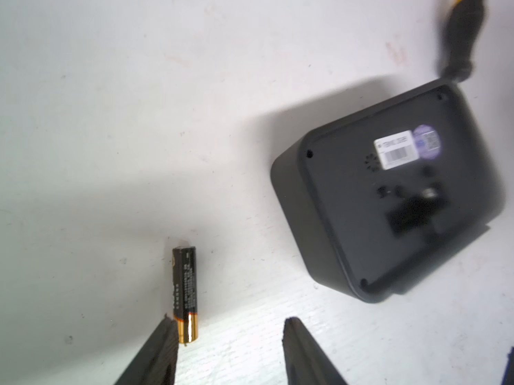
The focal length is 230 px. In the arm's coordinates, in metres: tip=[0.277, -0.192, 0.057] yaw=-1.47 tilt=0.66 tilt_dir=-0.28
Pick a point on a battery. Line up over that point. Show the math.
Battery: at (185, 294)
Going straight down, the gripper lands at: (210, 294)
Error right in the picture ≈ -0.017 m
Error up in the picture ≈ 0.004 m
Picture right, in the arm's axes = (cos(yaw), sin(yaw)) = (cos(-1.47), sin(-1.47)) = (0.101, -0.995)
Picture up, in the arm's axes = (-sin(yaw), cos(yaw)) = (0.995, 0.101)
Move = error right · picture right + error up · picture up = -0.017 · (0.101, -0.995) + 0.004 · (0.995, 0.101) = (0.002, 0.017) m
Target = tip + move = (0.277, -0.192) + (0.002, 0.017) = (0.279, -0.175) m
Length of the move = √(0.002² + 0.017²) = 0.017 m
Lined up before moving (within 0.02 m)? 0.017 < 0.02, so yes
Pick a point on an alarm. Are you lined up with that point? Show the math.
Alarm: at (389, 194)
Going straight down, the gripper lands at: (210, 294)
Error right in the picture ≈ 0.106 m
Error up in the picture ≈ 0.058 m
Picture right, in the arm's axes = (cos(yaw), sin(yaw)) = (cos(-1.47), sin(-1.47)) = (0.101, -0.995)
Picture up, in the arm's axes = (-sin(yaw), cos(yaw)) = (0.995, 0.101)
Move = error right · picture right + error up · picture up = 0.106 · (0.101, -0.995) + 0.058 · (0.995, 0.101) = (0.068, -0.100) m
Target = tip + move = (0.277, -0.192) + (0.068, -0.100) = (0.345, -0.292) m
Length of the move = √(0.068² + (-0.100)²) = 0.121 m
Lined up (within 0.02 m)? 0.121 ≥ 0.02, so no
